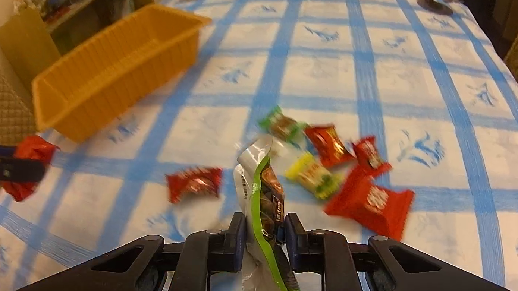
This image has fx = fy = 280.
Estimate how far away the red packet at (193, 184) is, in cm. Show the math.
Real size ≈ 5.1 cm
Edge pixels: (167, 188), (221, 180)
Apparent size = √((221 - 167)² + (188 - 180)²) = 55 px
Distance = focal length · real size / apparent size = 280 · 5.1 / 55 = 26.0 cm
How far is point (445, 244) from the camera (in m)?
0.189
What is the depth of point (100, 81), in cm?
41.7
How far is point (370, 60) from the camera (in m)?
0.352
